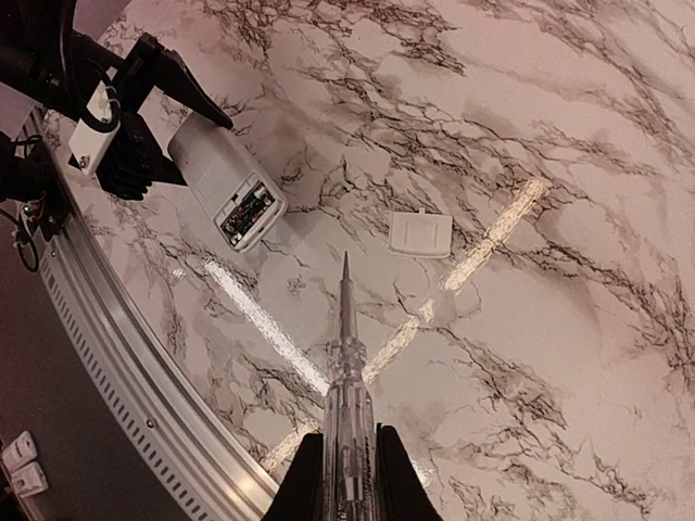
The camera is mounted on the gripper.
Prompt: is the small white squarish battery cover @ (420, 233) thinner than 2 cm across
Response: No.

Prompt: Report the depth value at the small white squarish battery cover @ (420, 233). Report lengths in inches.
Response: Somewhere near 11.3 in.

